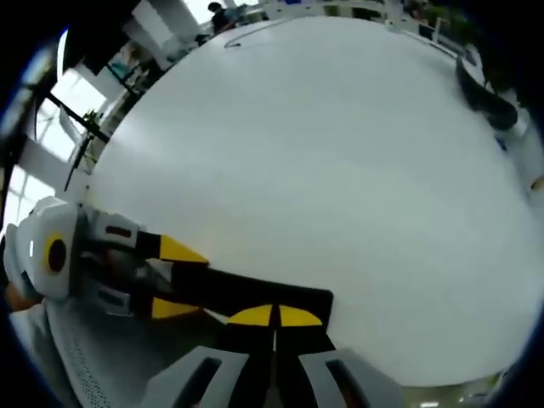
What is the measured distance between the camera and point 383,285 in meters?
0.121

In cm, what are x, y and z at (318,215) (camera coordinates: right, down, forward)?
(3.9, -0.3, 15.4)

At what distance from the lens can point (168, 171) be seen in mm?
233

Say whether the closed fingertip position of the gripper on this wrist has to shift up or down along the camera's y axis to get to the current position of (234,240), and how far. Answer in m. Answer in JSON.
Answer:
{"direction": "up", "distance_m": 0.034}

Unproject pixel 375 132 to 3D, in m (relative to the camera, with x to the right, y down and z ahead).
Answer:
(0.114, -0.097, 0.162)

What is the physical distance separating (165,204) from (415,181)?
0.982ft

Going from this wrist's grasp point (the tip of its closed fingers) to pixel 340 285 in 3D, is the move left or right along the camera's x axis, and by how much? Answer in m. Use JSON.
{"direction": "right", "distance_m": 0.043}

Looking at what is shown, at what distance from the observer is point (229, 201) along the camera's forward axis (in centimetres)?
18.4

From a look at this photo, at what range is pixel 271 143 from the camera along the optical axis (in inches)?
7.56

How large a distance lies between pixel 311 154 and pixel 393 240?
0.379 feet

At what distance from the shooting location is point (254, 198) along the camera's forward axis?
0.176 metres

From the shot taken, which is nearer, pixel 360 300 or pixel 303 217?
pixel 360 300

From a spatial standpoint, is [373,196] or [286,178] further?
[286,178]

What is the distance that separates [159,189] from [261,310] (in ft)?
0.762

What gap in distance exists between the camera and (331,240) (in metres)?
0.144

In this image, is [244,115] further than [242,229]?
Yes

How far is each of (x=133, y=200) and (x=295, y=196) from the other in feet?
0.913

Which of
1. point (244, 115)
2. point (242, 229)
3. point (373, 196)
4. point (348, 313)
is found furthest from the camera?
point (244, 115)

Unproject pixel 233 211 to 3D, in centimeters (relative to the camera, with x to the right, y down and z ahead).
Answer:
(-4.1, -0.7, 17.9)

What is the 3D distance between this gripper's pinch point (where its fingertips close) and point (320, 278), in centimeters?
3.0

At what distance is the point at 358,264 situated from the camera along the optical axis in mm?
132

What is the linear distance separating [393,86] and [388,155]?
0.518 ft

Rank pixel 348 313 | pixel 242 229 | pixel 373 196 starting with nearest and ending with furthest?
1. pixel 348 313
2. pixel 373 196
3. pixel 242 229

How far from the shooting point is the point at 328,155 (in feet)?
0.551

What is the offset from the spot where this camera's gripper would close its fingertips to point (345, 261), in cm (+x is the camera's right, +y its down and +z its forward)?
(4.7, -2.0, 0.8)

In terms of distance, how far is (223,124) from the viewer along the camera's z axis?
229 millimetres

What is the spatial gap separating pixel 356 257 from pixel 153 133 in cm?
43.3
